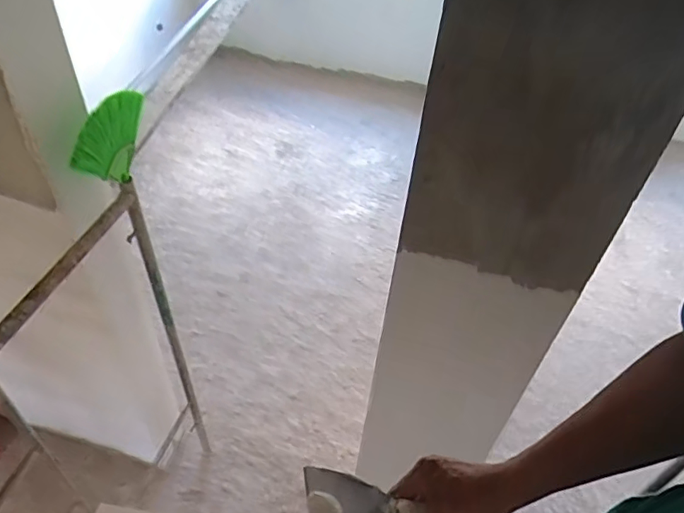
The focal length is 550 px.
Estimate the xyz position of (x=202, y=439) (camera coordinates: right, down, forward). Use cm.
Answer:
(-68.4, 89.5, 269.7)

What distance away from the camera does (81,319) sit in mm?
2053

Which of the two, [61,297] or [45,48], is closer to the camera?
[45,48]

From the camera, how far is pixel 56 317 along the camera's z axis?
6.621 feet

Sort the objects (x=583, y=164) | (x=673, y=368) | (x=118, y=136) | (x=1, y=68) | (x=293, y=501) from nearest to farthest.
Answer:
(x=673, y=368)
(x=583, y=164)
(x=1, y=68)
(x=118, y=136)
(x=293, y=501)

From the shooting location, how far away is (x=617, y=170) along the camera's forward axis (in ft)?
3.145

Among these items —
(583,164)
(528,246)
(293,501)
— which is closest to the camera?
(583,164)

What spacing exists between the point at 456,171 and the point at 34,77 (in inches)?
40.90

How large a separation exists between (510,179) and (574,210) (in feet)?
0.454

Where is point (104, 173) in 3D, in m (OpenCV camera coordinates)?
(-0.660, -0.231, 1.528)

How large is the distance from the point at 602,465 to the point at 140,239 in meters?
1.595

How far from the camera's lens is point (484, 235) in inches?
44.51

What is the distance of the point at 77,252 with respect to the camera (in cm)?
150.5

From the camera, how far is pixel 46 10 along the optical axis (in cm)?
129.6

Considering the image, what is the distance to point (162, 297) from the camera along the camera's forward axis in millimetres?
1984

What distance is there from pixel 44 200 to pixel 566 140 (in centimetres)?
136.8

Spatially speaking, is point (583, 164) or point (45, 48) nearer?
point (583, 164)

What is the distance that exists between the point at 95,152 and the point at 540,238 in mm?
1133

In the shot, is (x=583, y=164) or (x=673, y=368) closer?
(x=673, y=368)

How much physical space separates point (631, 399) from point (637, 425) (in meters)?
0.023

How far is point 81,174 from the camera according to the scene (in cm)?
151.9

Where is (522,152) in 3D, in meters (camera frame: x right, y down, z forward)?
(0.317, -0.183, 0.966)

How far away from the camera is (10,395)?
2.413m
